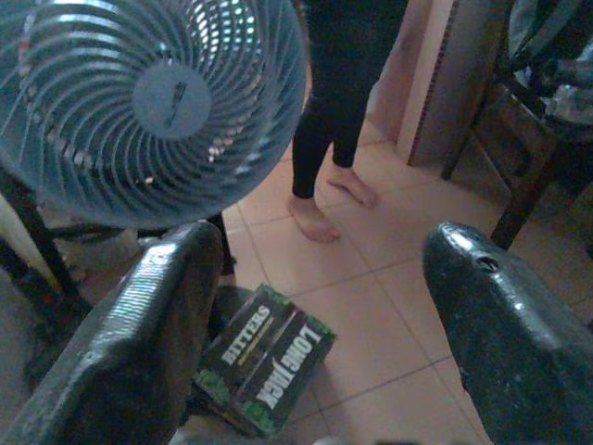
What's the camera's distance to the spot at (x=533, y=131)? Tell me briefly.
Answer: The spot at (x=533, y=131) lies at roughly 31.9in from the camera.
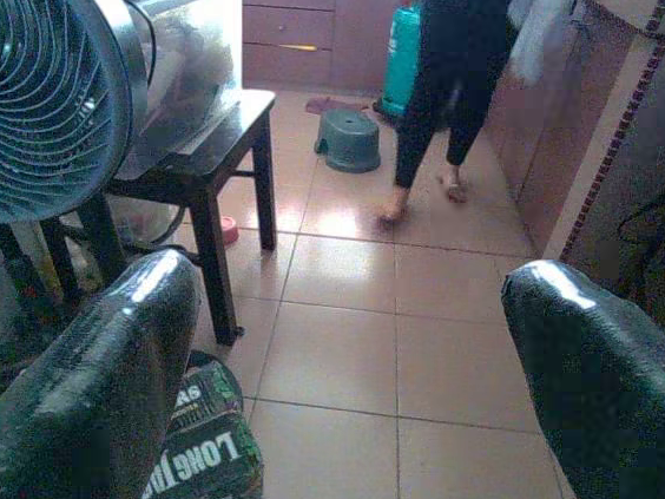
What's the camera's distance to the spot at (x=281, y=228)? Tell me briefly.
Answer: The spot at (x=281, y=228) lies at roughly 50.3in from the camera.
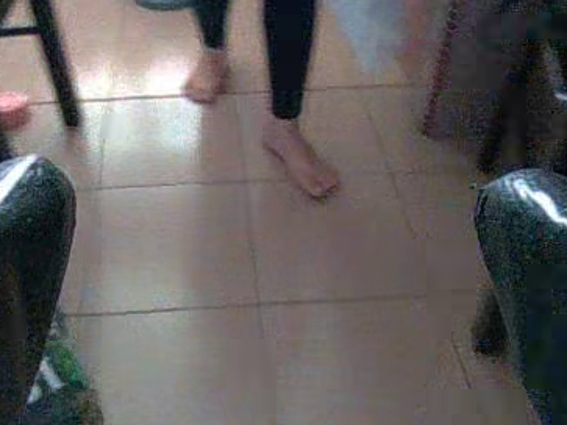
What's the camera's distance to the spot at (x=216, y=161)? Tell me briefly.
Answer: The spot at (x=216, y=161) lies at roughly 44.2in from the camera.
